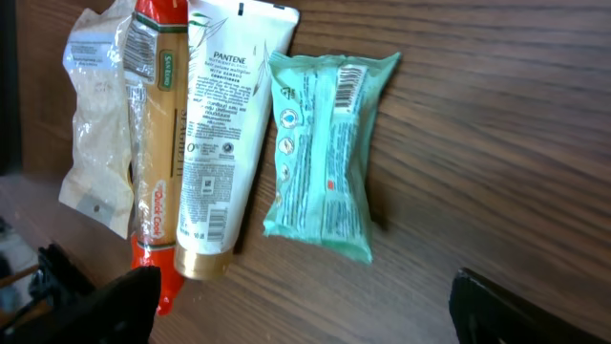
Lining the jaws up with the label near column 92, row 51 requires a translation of 209 mm left and 53 mm up.
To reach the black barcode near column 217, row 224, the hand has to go left.
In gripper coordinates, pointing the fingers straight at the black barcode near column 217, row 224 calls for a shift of 66 mm left and 65 mm down.
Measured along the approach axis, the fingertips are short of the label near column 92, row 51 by 250 mm.
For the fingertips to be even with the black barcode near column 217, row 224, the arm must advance 126 mm.
